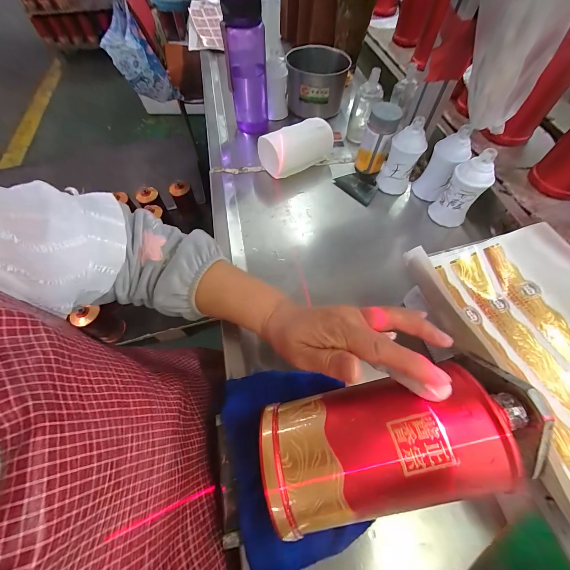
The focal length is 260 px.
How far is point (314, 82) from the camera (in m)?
0.55
